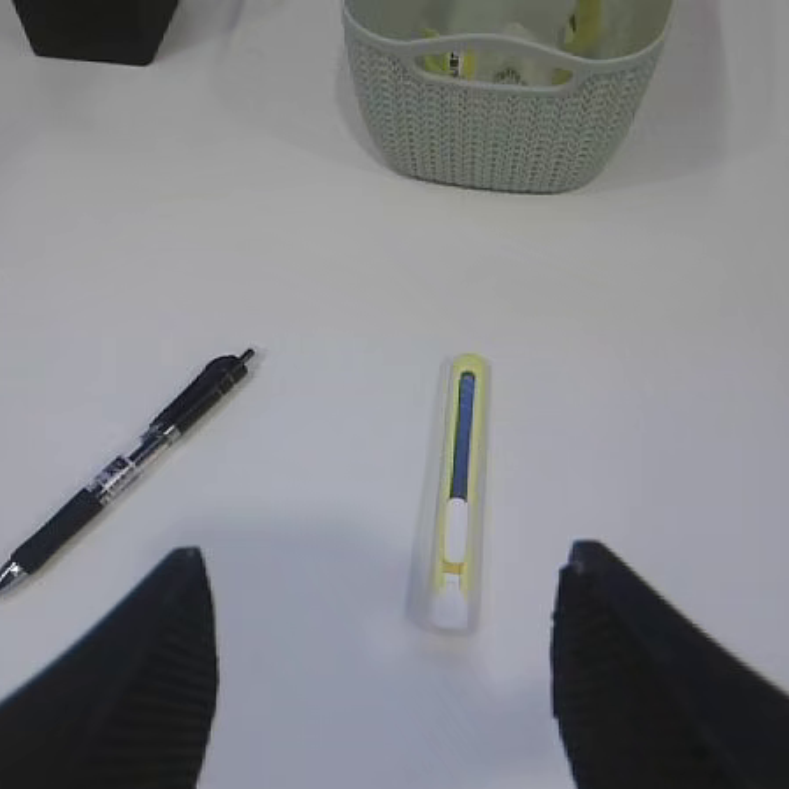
Euclidean distance to the basket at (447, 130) from fingertips: 0.329 m
